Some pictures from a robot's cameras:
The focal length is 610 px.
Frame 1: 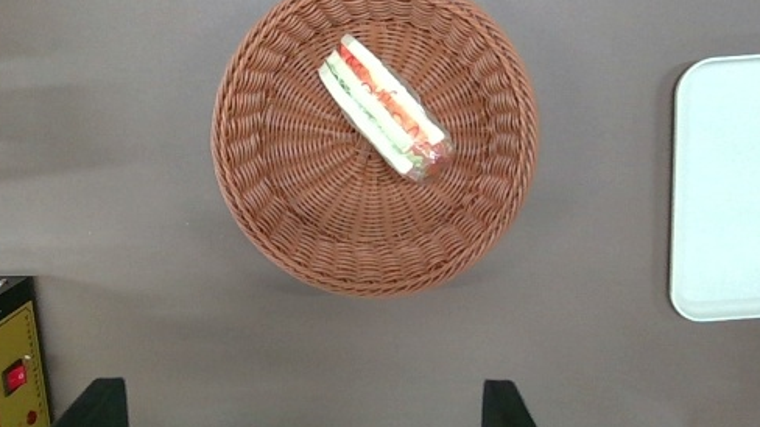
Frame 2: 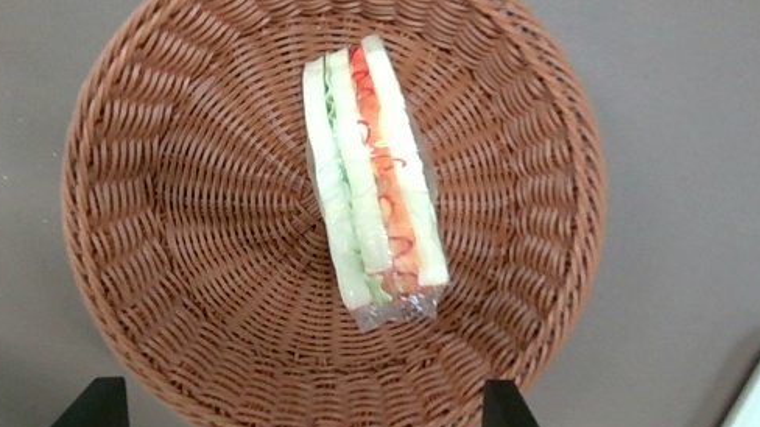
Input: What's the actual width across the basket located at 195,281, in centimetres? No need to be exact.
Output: 29 cm
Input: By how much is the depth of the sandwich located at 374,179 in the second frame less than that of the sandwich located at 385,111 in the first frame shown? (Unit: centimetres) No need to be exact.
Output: 22 cm
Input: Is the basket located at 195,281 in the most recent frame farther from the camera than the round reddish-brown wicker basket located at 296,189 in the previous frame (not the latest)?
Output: No
